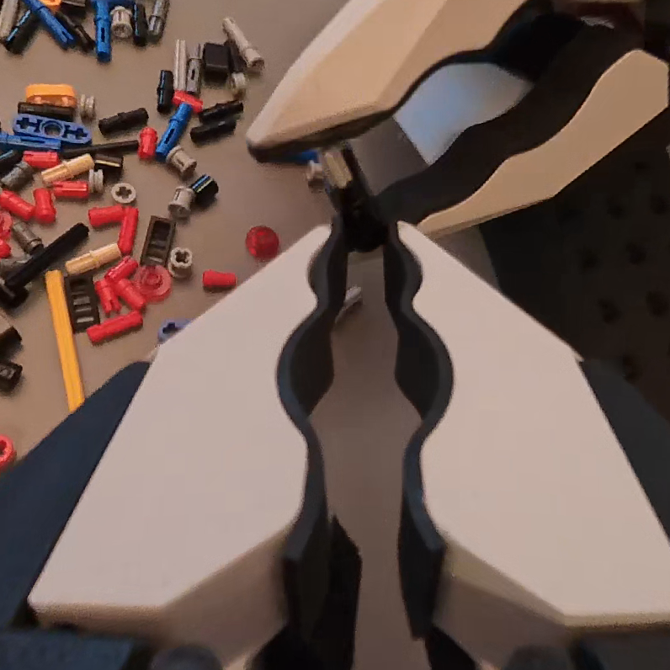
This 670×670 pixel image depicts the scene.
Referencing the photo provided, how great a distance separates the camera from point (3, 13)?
227mm

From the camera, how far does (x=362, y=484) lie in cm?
20.8

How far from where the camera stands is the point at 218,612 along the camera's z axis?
68 mm

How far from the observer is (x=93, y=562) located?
0.071 metres

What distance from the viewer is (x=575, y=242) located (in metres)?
0.245

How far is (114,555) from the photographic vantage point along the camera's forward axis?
7.1 centimetres

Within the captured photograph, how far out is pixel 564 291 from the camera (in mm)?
236
